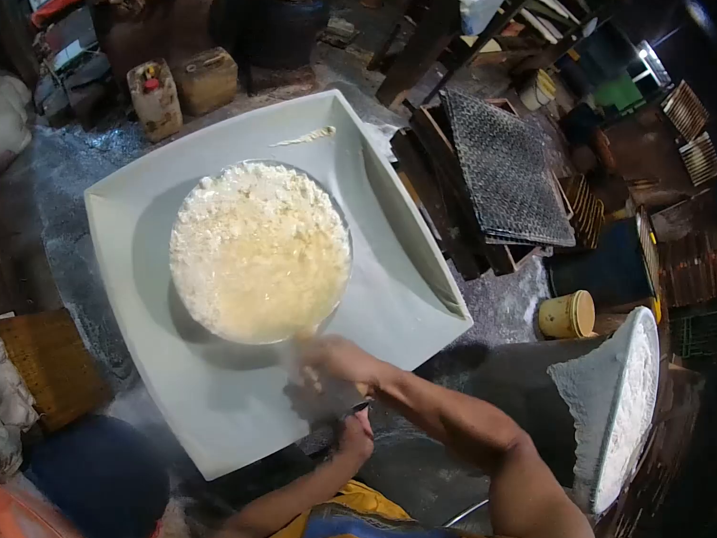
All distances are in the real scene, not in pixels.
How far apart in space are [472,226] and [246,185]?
0.68 meters

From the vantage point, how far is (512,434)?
301 mm

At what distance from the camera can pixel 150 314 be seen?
15.51 inches

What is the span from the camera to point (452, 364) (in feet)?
5.26

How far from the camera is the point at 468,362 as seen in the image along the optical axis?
166.8cm

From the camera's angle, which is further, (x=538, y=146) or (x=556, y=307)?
(x=556, y=307)

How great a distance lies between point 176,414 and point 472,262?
89.8 cm

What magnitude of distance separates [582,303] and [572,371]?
115.4 cm

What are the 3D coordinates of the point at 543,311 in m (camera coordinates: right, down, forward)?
(1.505, 0.320, 2.008)

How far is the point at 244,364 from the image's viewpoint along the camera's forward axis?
1.445ft

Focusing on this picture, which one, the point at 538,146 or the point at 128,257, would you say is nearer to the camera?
the point at 128,257

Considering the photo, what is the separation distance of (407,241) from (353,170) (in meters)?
0.18

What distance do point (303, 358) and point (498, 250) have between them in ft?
2.20

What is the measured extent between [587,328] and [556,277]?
516 millimetres

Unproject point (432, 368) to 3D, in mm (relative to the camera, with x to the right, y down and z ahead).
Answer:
(411, 541, 1511)

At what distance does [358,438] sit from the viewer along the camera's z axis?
0.40m

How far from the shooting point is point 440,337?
0.51 metres

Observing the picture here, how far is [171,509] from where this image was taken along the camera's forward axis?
2.668 ft

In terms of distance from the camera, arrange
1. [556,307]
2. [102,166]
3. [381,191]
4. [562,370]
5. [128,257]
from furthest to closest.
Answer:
[556,307], [102,166], [562,370], [381,191], [128,257]

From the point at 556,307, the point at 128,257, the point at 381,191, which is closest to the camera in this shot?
the point at 128,257

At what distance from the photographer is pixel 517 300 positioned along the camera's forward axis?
6.465 feet

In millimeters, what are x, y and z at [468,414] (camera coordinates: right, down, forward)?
(147, 185, 328)
